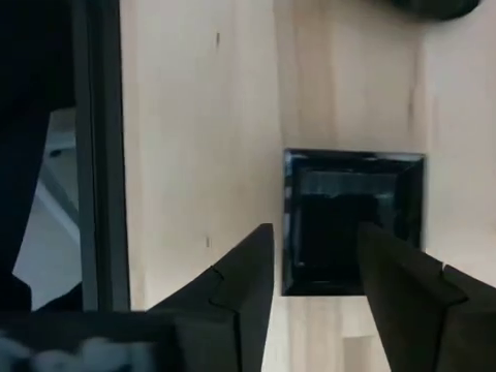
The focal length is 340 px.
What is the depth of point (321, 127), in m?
0.157
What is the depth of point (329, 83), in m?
0.157
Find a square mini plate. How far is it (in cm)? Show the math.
Pixel: (349, 187)
Edge pixels: (352, 295), (354, 152)
Span in the image = sqrt((354 - 352)^2 + (295 - 152)^2) = 143 px
True span: about 6.1 cm
Distance from the camera = focal length * true span / span in the image = 340 * 6.1 / 143 = 14.5 cm
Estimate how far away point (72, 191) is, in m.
0.156
